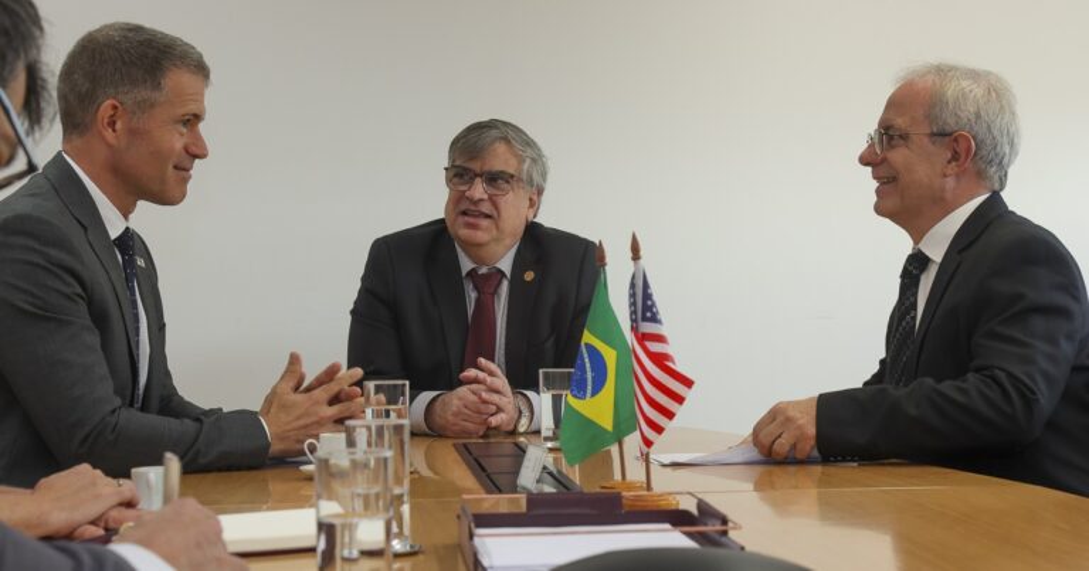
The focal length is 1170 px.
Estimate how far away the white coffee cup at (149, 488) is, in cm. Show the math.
Edge pixels: (147, 466), (147, 510)
Real size ≈ 6.7 cm
Size in the image = 510 - 466 = 44 px
Depth = focal length * real size / size in the image = 1170 * 6.7 / 44 = 178.2 cm
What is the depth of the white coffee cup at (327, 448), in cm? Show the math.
Edge pixels: (305, 452), (345, 436)
Real size ≈ 8.4 cm
Size in the image = sqrt((345 - 305)^2 + (452 - 436)^2) = 43 px
Depth = focal length * real size / size in the image = 1170 * 8.4 / 43 = 228.6 cm
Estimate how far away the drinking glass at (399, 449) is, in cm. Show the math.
Edge pixels: (383, 418), (393, 554)
Real size ≈ 19.1 cm
Size in the image = sqrt((393 - 383)^2 + (554 - 418)^2) = 136 px
Depth = focal length * real size / size in the image = 1170 * 19.1 / 136 = 164.3 cm
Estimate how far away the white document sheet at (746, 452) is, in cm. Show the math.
Edge pixels: (651, 457), (816, 451)
Real size ≈ 38.2 cm
Size in the image = sqrt((816 - 651)^2 + (457 - 451)^2) = 165 px
Depth = focal length * real size / size in the image = 1170 * 38.2 / 165 = 270.9 cm
